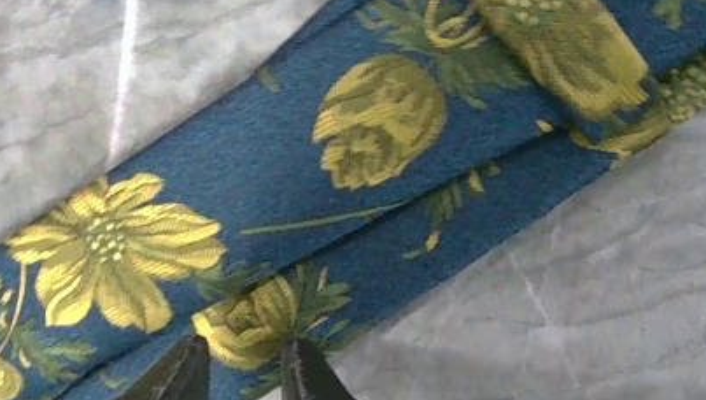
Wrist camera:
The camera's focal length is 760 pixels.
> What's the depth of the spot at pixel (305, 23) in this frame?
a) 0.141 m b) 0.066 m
a)
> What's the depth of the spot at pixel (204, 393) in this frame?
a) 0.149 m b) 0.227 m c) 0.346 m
a)
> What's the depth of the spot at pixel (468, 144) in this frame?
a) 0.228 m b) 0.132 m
b)
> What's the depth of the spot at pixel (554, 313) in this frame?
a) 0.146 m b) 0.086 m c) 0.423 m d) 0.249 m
a)
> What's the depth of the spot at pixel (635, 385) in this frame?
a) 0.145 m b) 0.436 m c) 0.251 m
a)
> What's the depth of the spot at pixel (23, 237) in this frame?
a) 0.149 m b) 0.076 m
a)
